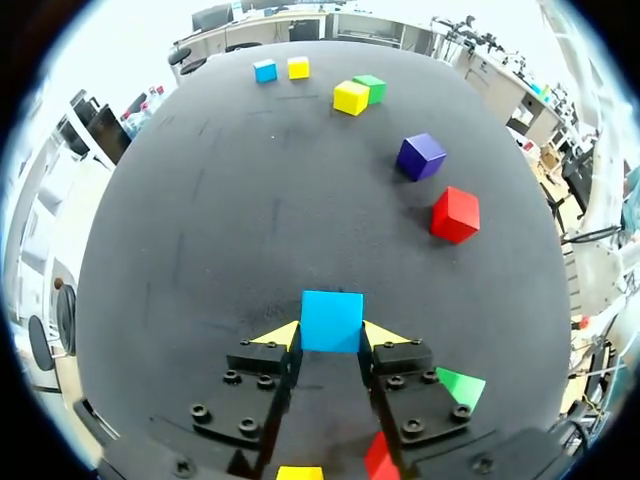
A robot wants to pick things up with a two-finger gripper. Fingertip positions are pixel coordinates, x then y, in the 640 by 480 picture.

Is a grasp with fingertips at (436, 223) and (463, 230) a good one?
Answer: No

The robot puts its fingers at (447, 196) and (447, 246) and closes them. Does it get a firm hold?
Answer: Yes

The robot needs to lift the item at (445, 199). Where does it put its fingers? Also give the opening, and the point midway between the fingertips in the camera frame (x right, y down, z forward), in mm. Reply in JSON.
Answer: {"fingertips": [[427, 199], [473, 237]], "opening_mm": 53, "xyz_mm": [103, -22, 156]}

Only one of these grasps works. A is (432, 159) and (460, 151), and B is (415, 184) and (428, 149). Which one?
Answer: B

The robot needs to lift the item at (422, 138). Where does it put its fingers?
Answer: [[395, 147], [429, 185]]

